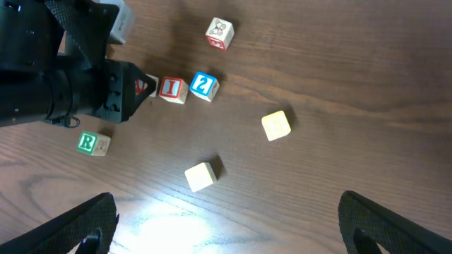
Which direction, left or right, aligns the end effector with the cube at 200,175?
left

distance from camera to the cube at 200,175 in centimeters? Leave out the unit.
30.1

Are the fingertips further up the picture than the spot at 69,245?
yes

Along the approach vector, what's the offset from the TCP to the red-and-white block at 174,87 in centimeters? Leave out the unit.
24.7

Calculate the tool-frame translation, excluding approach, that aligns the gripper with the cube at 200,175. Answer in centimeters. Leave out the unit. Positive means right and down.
(-3.2, 11.3)

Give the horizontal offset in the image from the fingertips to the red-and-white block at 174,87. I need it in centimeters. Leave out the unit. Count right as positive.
-7.1

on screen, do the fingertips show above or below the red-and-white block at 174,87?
below

